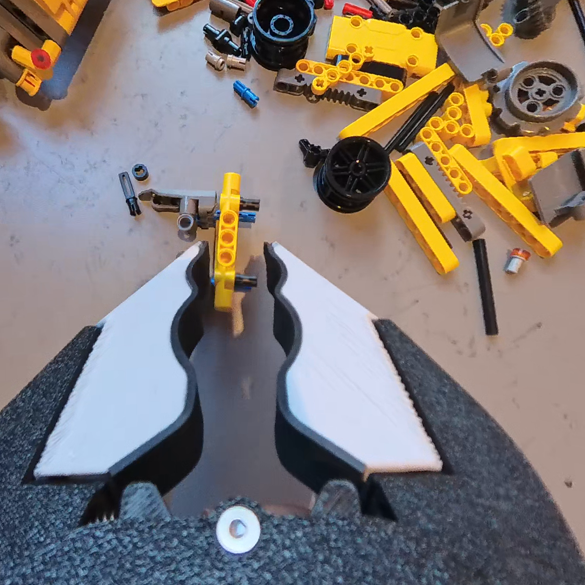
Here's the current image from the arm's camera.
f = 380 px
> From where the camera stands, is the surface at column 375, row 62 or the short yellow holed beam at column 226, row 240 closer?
Should be the short yellow holed beam at column 226, row 240.
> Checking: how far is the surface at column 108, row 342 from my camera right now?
Roughly 0.084m from the viewpoint.
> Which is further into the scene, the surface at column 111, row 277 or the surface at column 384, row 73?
the surface at column 384, row 73
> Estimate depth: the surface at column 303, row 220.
That's 0.191m.
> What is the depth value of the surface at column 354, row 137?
I'd say 0.181m.
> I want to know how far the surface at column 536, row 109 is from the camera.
0.207m, roughly.
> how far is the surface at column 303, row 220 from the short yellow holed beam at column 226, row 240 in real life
Roughly 0.054m in a straight line.
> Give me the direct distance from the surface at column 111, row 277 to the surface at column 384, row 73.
Looks like 0.173m.
